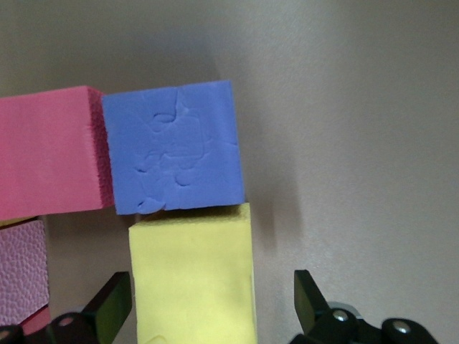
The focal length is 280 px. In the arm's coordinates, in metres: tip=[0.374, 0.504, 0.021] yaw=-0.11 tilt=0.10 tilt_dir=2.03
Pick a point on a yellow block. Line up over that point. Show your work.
Yellow block: pixel (193, 276)
Spot straight below the gripper: (212, 274)
Gap right in the picture: about -0.006 m
Gap up in the picture: about 0.010 m
Picture right, in the arm's axes = (cos(yaw), sin(yaw)) = (cos(-0.11), sin(-0.11)) = (0.994, -0.110)
Picture up, in the arm's axes = (-sin(yaw), cos(yaw)) = (0.110, 0.994)
Move = gap right * picture right + gap up * picture up = -0.006 * (0.994, -0.110) + 0.010 * (0.110, 0.994) = (-0.005, 0.011) m
Goal = tip + move = (0.374, 0.504) + (-0.005, 0.011) = (0.369, 0.515) m
Length of the move = sqrt((-0.005)^2 + 0.011^2) = 0.012 m
Lined up before the move (within 0.02 m)? 0.012 < 0.02, so yes
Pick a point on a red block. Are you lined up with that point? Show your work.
Red block: pixel (47, 162)
Spot straight below the gripper: (212, 274)
Gap right in the picture: about -0.078 m
Gap up in the picture: about 0.067 m
Picture right, in the arm's axes = (cos(yaw), sin(yaw)) = (cos(-0.11), sin(-0.11)) = (0.994, -0.110)
Picture up, in the arm's axes = (-sin(yaw), cos(yaw)) = (0.110, 0.994)
Move = gap right * picture right + gap up * picture up = -0.078 * (0.994, -0.110) + 0.067 * (0.110, 0.994) = (-0.070, 0.075) m
Goal = tip + move = (0.374, 0.504) + (-0.070, 0.075) = (0.304, 0.579) m
Length of the move = sqrt((-0.070)^2 + 0.075^2) = 0.103 m
Lined up (within 0.02 m)? 0.103 >= 0.02, so no
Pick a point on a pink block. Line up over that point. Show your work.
Pink block: pixel (21, 272)
Spot straight below the gripper: (212, 274)
Gap right in the picture: about -0.124 m
Gap up in the picture: about -0.004 m
Picture right, in the arm's axes = (cos(yaw), sin(yaw)) = (cos(-0.11), sin(-0.11)) = (0.994, -0.110)
Picture up, in the arm's axes = (-sin(yaw), cos(yaw)) = (0.110, 0.994)
Move = gap right * picture right + gap up * picture up = -0.124 * (0.994, -0.110) + (-0.004) * (0.110, 0.994) = (-0.124, 0.010) m
Goal = tip + move = (0.374, 0.504) + (-0.124, 0.010) = (0.250, 0.514) m
Length of the move = sqrt((-0.124)^2 + 0.010^2) = 0.124 m
Lined up before the move (within 0.02 m)? 0.124 >= 0.02, so no
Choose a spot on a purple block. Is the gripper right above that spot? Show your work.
Purple block: pixel (173, 147)
Spot straight below the gripper: (212, 274)
Gap right in the picture: about -0.015 m
Gap up in the picture: about 0.073 m
Picture right, in the arm's axes = (cos(yaw), sin(yaw)) = (cos(-0.11), sin(-0.11)) = (0.994, -0.110)
Picture up, in the arm's axes = (-sin(yaw), cos(yaw)) = (0.110, 0.994)
Move = gap right * picture right + gap up * picture up = -0.015 * (0.994, -0.110) + 0.073 * (0.110, 0.994) = (-0.007, 0.074) m
Goal = tip + move = (0.374, 0.504) + (-0.007, 0.074) = (0.367, 0.578) m
Length of the move = sqrt((-0.007)^2 + 0.074^2) = 0.074 m
Lined up (within 0.02 m)? 0.074 >= 0.02, so no
